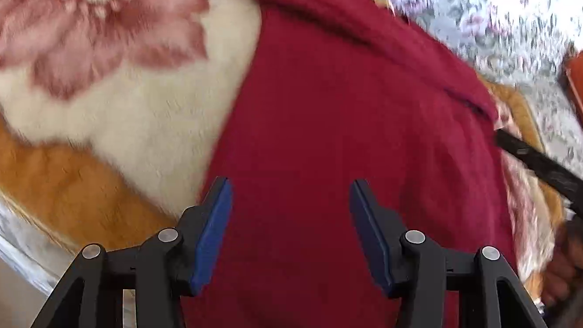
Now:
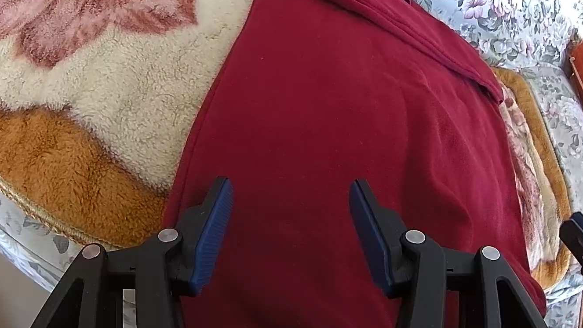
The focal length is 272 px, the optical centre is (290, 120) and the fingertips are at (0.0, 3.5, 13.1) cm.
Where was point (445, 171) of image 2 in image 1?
[440, 194]
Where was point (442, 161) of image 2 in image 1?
[437, 184]
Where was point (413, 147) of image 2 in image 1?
[410, 172]
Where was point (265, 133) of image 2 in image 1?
[276, 168]
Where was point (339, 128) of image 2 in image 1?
[343, 159]
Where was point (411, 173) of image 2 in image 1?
[408, 198]
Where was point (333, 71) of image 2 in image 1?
[337, 104]
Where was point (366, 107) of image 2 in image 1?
[367, 138]
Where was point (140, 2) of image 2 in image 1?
[151, 35]
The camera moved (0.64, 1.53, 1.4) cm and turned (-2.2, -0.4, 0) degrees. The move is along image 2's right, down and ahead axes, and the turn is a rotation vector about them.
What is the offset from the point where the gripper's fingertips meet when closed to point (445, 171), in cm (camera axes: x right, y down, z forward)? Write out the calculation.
In image 1: (440, 194)
Lens distortion: too large to triangulate
Estimated depth ~ 17.2 cm
Right of the camera ~ 11.3 cm
Down from the camera ~ 3.7 cm
From the fingertips = (right, down, depth) - fingertips = (11.3, 3.7, 17.2) - (0.0, 3.5, 13.1) = (11.3, 0.2, 4.1) cm
Is that point where the fingertips would close? no
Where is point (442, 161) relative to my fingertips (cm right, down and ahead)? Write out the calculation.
In image 1: (437, 184)
Lens distortion: too large to triangulate
Estimated depth ~ 17.5 cm
Right of the camera ~ 11.1 cm
Down from the camera ~ 3.0 cm
From the fingertips = (right, down, depth) - fingertips = (11.1, 3.0, 17.5) - (0.0, 3.5, 13.1) = (11.1, -0.5, 4.4) cm
Is that point where the fingertips would close? no
